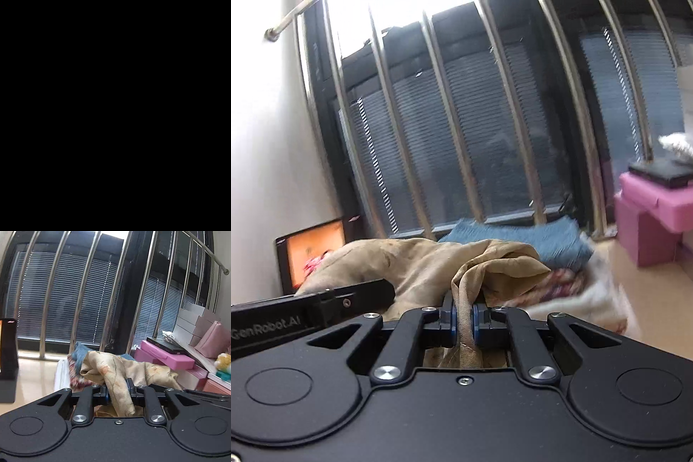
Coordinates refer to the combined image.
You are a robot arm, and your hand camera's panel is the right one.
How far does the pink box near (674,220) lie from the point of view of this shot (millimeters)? Somewhere near 249 millimeters.
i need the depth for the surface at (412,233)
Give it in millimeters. The camera is 728 millimeters from the surface at (412,233).
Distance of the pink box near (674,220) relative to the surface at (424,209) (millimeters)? Roughly 516 millimeters.
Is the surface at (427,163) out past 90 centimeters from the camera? no
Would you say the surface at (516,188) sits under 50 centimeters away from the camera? no
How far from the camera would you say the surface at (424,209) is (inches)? The depth is 24.6 inches.
